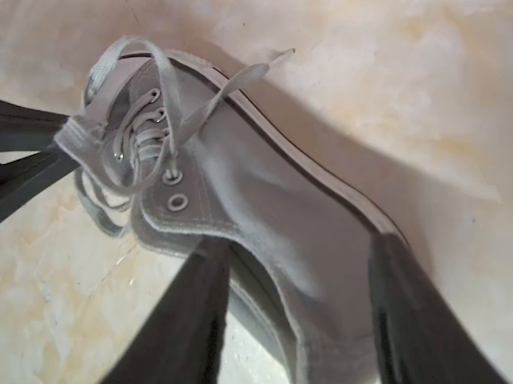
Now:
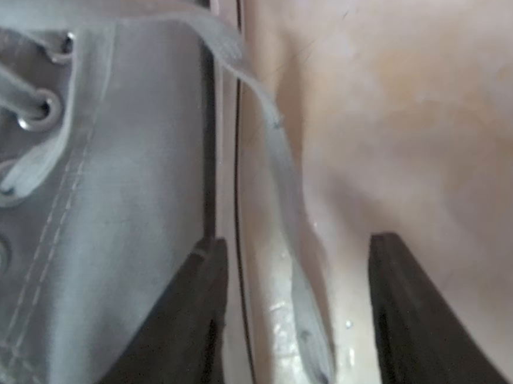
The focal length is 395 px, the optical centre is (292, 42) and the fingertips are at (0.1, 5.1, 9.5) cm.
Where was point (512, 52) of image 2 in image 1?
[404, 83]
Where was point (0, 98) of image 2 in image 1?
[150, 155]
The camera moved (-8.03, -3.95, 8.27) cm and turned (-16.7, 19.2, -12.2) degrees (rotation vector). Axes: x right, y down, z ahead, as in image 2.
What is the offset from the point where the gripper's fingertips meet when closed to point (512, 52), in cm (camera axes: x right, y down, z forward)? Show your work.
Match in image 1: (404, 83)
Lens distortion: small
With the camera's turn undone = (404, 83) rotated by (16.7, -19.2, 12.2) degrees = (271, -25)
Parallax in x = 271 - 512 = -241 px
Pixels from centre = 271 - 292 = -21 px
Depth = (focal length × move right - pixels from centre × move ahead) / parallax = (395 × (-8.03) - (-21) × 8.27) / (-241) = (-3171.85 - (-173.67)) / (-241) = -2998.18 / (-241) = 12.4 cm
Right of the camera = (x - centre x) × depth / focal length = (512 - 292) × 12.4 / 395 = 6.9 cm
Down from the camera = (y - centre y) × depth / focal length = (52 - 42) × 12.4 / 395 = 0.3 cm
Offset = (right, down, depth) - fingertips = (6.9, 0.3, 12.4) - (0.1, 5.1, 9.5) = (6.8, -4.8, 2.9) cm
Between the fingers? no
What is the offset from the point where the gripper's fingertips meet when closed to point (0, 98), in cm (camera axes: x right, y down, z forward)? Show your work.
Match in image 1: (150, 155)
Lens distortion: small, but non-square pixels can throw off triangulation
Depth ≈ 9.2 cm
Right of the camera = (x - centre x) × depth / focal length = (0 - 292) × 9.2 / 395 = -6.8 cm
Down from the camera = (y - centre y) × depth / focal length = (98 - 42) × 9.2 / 395 = 1.3 cm
Offset = (right, down, depth) - fingertips = (-6.8, 1.3, 9.2) - (0.1, 5.1, 9.5) = (-6.9, -3.8, -0.3) cm
Between the fingers? no
